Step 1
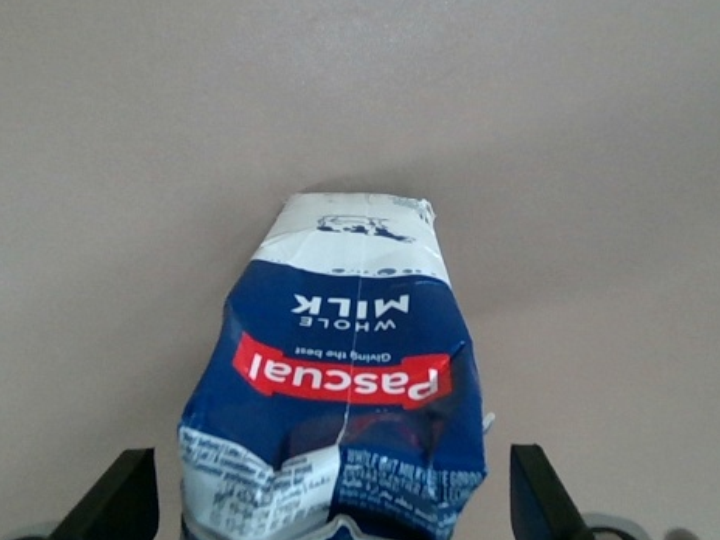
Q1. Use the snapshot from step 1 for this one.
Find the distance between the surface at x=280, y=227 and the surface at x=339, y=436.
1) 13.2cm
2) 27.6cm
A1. 1

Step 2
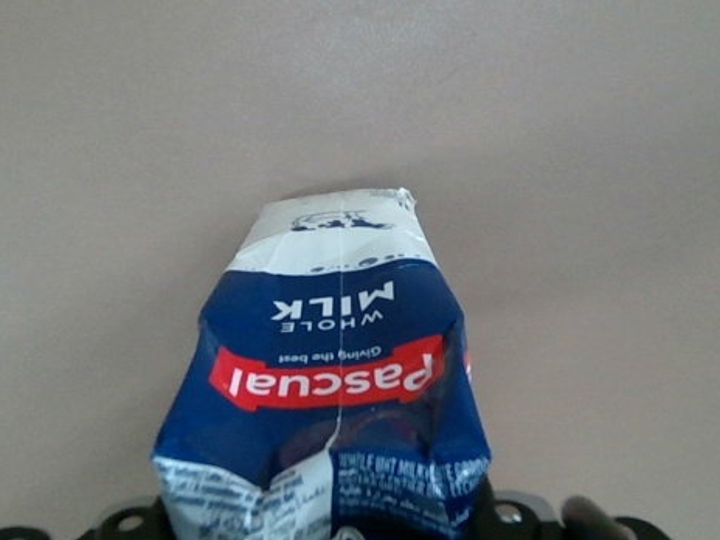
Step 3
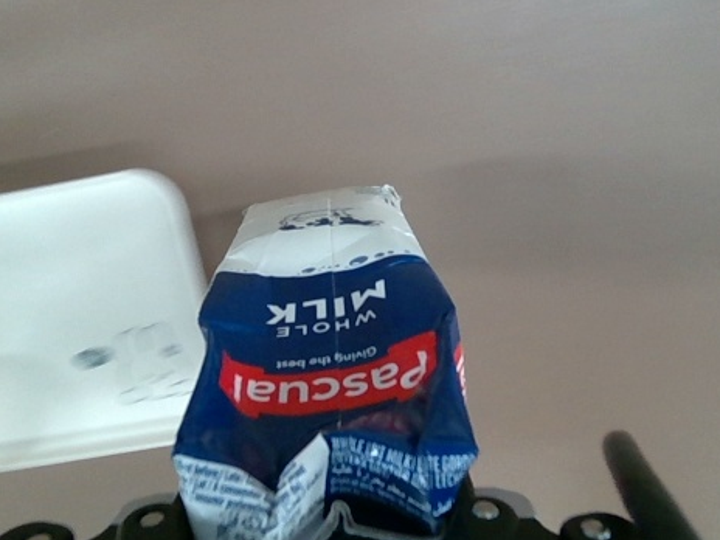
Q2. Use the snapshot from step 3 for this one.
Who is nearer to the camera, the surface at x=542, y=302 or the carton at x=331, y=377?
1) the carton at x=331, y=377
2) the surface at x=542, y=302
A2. 1

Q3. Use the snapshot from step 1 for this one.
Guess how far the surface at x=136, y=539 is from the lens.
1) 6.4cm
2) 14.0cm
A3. 2

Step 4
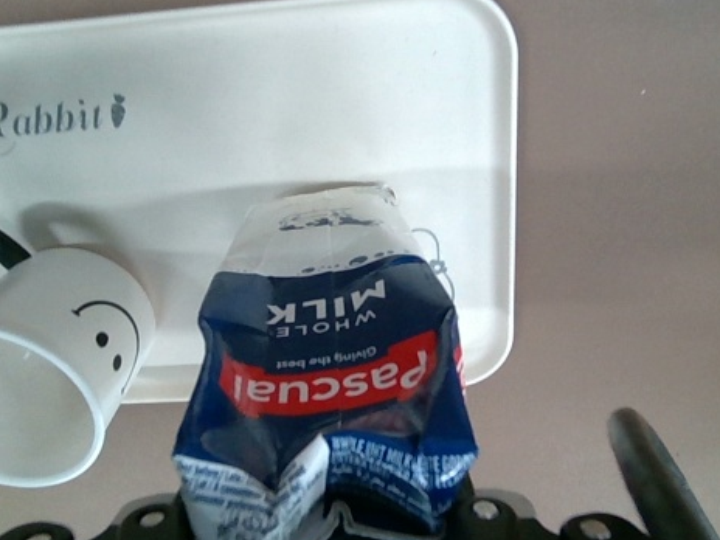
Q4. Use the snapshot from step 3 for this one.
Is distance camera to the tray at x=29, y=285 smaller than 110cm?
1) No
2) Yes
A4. 2

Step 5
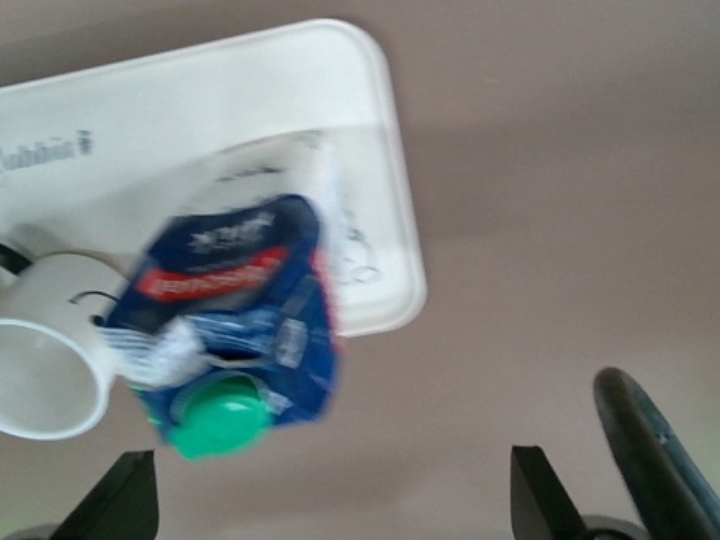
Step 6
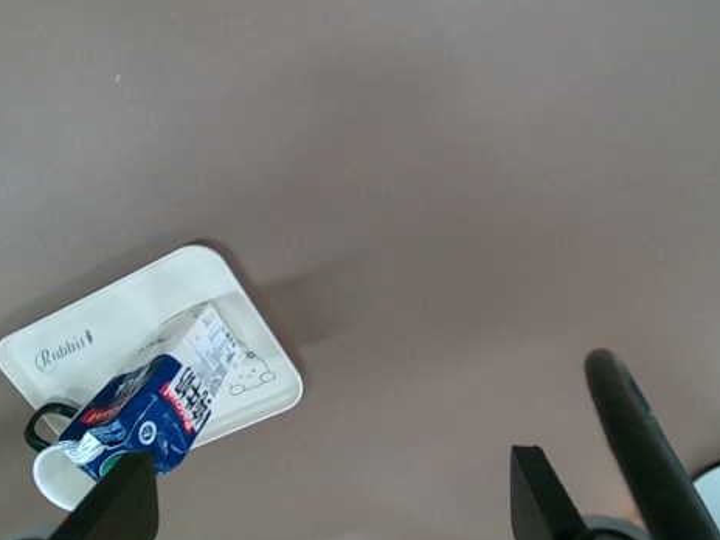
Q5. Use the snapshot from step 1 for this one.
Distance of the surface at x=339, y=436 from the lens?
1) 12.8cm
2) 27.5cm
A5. 1

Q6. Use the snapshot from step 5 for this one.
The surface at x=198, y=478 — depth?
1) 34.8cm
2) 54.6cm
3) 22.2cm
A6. 2

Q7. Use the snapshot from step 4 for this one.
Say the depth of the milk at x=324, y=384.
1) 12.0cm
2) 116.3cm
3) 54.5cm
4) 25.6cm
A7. 1

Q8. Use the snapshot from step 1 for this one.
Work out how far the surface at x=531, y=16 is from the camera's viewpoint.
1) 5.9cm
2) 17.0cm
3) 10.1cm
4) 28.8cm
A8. 4

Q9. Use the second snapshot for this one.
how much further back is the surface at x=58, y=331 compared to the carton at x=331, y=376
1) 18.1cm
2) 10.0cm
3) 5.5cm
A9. 1

